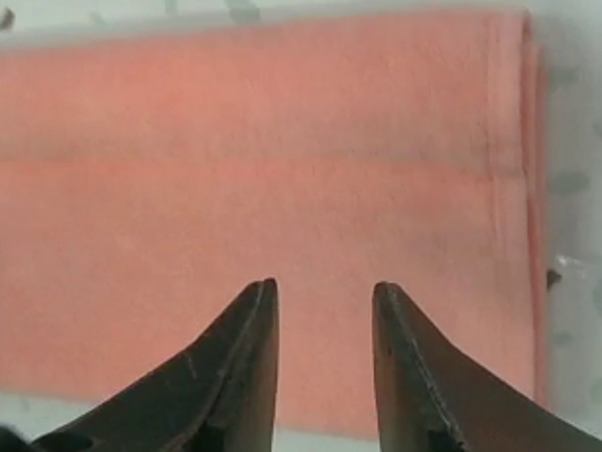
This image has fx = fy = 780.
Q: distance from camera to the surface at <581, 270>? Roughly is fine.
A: 212 millimeters
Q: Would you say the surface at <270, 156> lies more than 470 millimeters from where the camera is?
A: No
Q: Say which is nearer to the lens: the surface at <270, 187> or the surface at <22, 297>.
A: The surface at <270, 187>
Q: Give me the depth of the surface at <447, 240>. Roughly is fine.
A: 204 millimeters
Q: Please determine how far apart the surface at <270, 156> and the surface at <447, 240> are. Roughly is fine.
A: 55 millimeters
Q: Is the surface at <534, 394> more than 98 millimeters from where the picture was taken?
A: Yes
